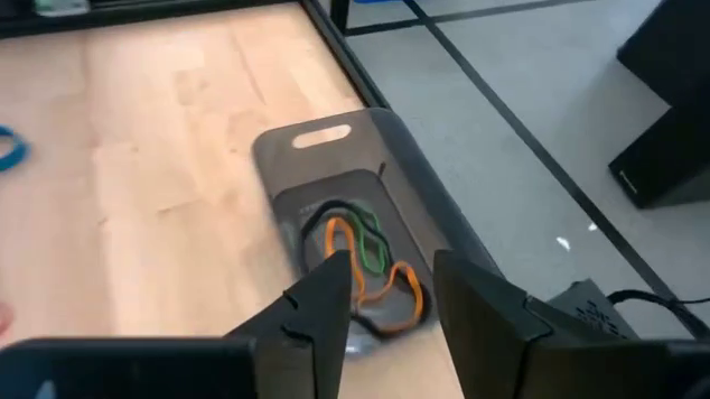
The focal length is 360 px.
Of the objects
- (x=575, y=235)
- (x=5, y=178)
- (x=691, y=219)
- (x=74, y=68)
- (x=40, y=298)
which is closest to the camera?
(x=40, y=298)

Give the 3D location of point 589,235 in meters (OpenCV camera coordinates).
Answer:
(0.933, 0.145, 1.426)

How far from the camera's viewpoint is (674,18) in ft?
5.893

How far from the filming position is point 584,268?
1342mm

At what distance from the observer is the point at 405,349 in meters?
0.303

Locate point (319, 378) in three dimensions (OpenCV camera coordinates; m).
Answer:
(-0.006, 0.031, 0.063)

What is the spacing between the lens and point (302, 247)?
340mm

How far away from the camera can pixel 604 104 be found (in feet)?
6.151

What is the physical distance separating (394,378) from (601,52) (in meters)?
2.551

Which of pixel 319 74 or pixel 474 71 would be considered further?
pixel 474 71

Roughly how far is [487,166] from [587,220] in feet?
1.476

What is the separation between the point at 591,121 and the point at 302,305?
84.14 inches

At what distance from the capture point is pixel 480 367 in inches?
2.92

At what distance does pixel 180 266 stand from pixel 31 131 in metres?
0.233

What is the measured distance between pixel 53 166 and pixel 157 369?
1.414ft

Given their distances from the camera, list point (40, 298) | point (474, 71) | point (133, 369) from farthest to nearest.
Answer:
1. point (474, 71)
2. point (40, 298)
3. point (133, 369)

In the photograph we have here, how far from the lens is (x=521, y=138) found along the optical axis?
1.673 m

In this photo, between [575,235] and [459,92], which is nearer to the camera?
[575,235]

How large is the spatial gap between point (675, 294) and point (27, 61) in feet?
6.203

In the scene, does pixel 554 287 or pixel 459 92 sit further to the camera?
pixel 459 92

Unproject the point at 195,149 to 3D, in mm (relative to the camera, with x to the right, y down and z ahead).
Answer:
(-172, -53, 390)

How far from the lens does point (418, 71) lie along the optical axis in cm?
185.0

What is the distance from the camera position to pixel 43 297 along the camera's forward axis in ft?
0.959
